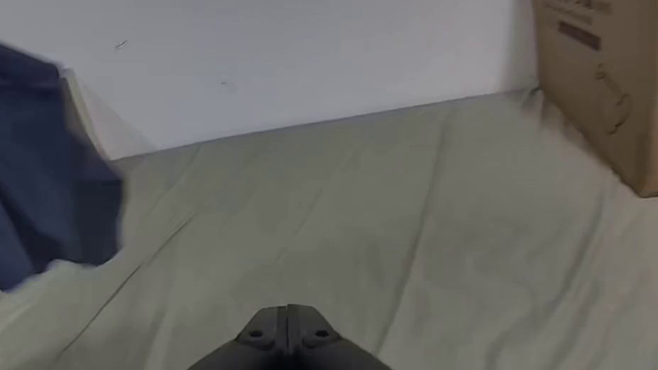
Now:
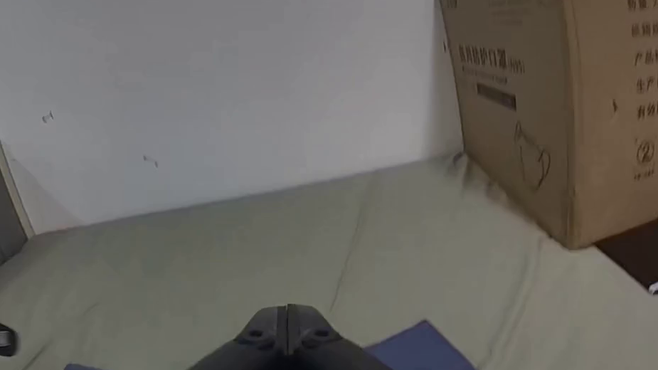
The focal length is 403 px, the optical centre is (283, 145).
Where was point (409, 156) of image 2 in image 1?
[487, 88]
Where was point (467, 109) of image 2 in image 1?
[547, 44]
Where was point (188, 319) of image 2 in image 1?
[276, 241]
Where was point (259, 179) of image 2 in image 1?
[335, 104]
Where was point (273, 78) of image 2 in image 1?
[352, 4]
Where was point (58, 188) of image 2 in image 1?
[132, 114]
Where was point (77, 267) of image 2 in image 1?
[156, 191]
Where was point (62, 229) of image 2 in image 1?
[137, 154]
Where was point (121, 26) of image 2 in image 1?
out of view
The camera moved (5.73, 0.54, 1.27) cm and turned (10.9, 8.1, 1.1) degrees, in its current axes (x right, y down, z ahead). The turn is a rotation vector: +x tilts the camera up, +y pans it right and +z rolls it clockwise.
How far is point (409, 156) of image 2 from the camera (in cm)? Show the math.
Same point in image 1: (487, 88)
Lens distortion: too large to triangulate
Depth by eye: about 113.8 cm
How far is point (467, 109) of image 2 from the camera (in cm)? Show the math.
Same point in image 1: (547, 44)
Lens distortion: too large to triangulate
Depth by eye: about 100.6 cm
